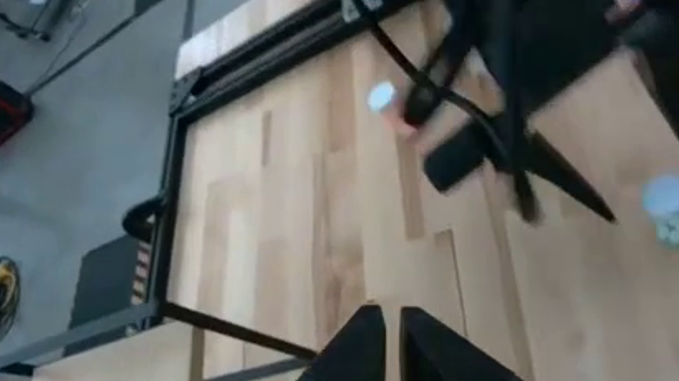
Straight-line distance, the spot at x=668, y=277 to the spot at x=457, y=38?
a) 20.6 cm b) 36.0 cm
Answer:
a) 20.6 cm
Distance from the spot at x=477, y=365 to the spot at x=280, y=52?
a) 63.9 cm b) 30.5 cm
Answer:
a) 63.9 cm
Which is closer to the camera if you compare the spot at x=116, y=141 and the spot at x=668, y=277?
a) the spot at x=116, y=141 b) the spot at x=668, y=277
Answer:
b) the spot at x=668, y=277
